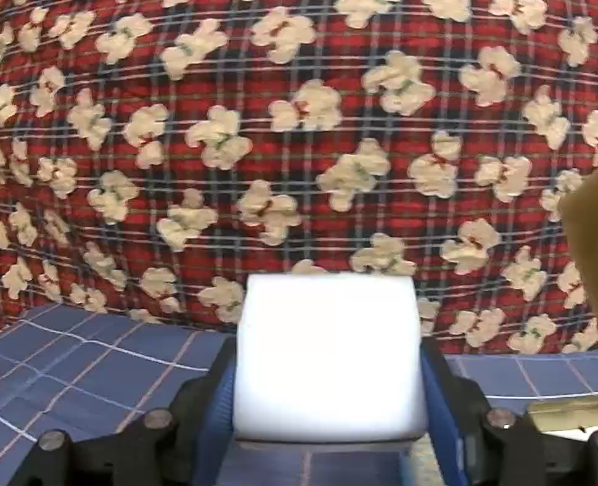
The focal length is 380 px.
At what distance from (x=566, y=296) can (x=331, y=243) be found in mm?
355

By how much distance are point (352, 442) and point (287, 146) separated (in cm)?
35.5

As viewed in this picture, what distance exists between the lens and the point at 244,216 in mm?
436

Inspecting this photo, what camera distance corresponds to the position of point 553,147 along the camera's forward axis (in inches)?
15.11

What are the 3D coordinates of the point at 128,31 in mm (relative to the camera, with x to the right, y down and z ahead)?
(-224, -271, 394)

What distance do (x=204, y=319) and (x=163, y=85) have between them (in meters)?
0.307

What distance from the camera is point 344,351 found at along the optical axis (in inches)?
4.09

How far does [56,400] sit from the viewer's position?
31.1 cm

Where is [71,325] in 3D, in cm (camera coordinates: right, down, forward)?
(-33.4, 11.6, 46.8)

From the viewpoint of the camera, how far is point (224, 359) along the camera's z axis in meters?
0.101

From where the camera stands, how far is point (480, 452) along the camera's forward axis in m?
0.064

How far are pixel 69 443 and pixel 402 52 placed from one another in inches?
16.87

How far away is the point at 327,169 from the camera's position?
1.346ft

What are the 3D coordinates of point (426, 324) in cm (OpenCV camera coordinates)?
(16.7, 10.8, 46.9)

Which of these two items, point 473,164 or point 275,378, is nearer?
point 275,378

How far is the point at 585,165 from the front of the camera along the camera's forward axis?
0.385 metres

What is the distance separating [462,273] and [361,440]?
397 millimetres

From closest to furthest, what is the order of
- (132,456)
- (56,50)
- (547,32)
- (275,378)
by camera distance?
(132,456) → (275,378) → (547,32) → (56,50)

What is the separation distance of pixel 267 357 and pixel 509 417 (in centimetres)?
6.6

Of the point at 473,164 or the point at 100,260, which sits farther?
the point at 100,260

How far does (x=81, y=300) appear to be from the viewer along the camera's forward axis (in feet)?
1.756

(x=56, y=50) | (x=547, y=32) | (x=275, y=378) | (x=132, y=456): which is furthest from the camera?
(x=56, y=50)

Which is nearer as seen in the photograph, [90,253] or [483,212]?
[483,212]
